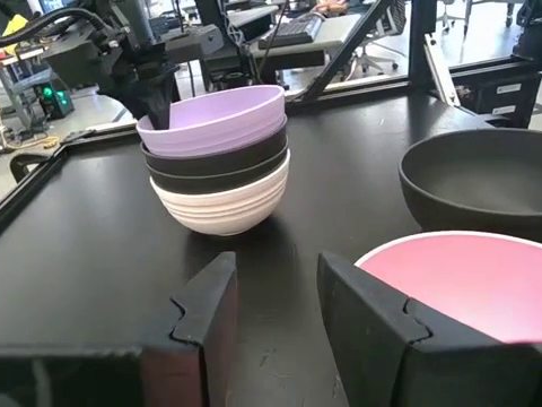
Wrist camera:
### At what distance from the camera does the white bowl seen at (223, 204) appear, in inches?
13.3 in

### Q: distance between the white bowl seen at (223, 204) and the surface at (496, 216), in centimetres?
21.2 cm

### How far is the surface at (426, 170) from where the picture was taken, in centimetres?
36.0 cm

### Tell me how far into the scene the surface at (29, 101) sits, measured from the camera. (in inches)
165.3 in

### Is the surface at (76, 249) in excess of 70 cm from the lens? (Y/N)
N

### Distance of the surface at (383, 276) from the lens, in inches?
9.4 in

